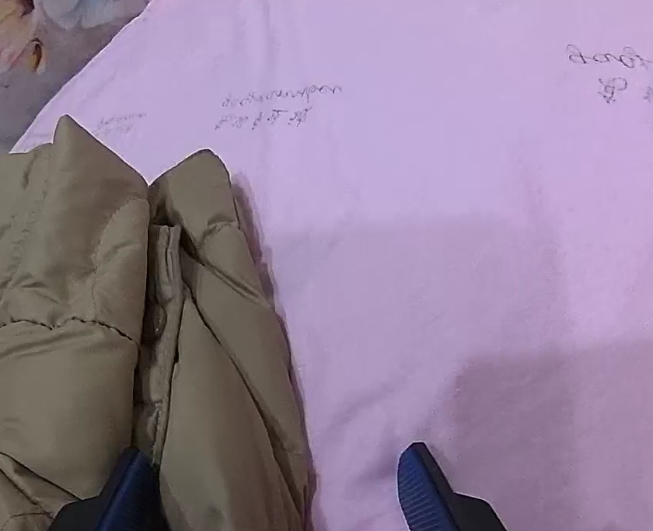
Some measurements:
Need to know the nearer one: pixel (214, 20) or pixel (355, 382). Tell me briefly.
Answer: Pretty sure it's pixel (355, 382).
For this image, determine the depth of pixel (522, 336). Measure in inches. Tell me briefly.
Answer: It's about 4.4 inches away.
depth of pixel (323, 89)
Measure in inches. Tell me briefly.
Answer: That's 8.9 inches.
